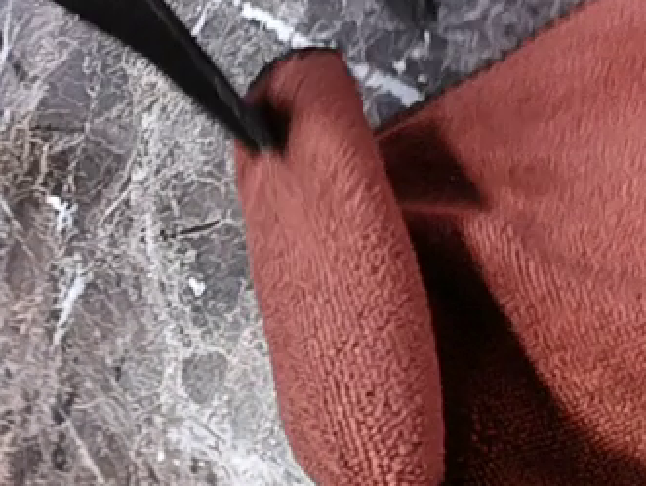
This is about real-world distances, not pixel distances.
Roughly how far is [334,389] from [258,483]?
0.070 metres

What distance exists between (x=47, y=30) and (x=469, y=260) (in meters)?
0.331

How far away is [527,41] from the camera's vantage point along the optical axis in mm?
155

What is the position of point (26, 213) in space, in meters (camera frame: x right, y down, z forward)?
(-0.133, -0.011, 0.280)

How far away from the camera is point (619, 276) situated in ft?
0.354

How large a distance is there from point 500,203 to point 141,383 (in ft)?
0.400

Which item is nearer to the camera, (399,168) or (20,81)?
(399,168)

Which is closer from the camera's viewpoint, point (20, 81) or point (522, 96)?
point (522, 96)

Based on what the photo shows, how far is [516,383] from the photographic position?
0.114m

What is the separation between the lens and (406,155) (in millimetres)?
158

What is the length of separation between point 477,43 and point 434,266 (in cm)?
7.8

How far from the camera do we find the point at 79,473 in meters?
0.197

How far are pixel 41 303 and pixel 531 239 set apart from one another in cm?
19.5

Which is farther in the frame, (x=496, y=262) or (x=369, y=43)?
(x=369, y=43)

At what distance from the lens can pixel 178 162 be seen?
22.8 cm

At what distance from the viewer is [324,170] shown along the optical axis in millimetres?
122

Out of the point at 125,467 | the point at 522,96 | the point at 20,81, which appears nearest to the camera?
the point at 522,96

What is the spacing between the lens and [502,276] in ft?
0.386

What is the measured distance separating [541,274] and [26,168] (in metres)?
0.260

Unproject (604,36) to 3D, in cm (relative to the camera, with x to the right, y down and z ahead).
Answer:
(6.4, -4.7, 13.8)

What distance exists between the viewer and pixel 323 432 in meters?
0.103

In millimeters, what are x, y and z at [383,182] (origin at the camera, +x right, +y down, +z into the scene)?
(11, -11, 118)

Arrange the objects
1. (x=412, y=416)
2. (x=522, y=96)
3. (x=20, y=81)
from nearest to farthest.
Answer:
1. (x=412, y=416)
2. (x=522, y=96)
3. (x=20, y=81)
